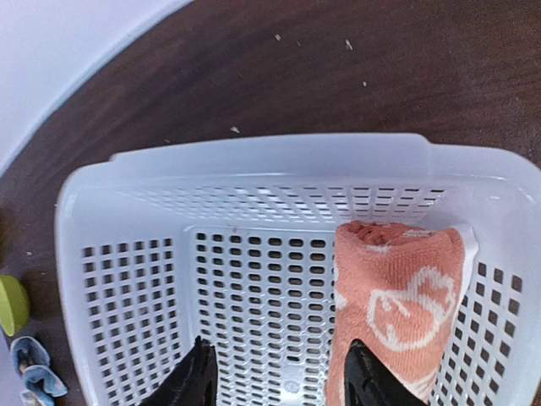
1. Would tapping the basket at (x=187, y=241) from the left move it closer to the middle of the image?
yes
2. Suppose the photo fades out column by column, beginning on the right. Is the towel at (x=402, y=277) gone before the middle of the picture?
yes
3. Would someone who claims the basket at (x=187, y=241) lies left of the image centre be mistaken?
no
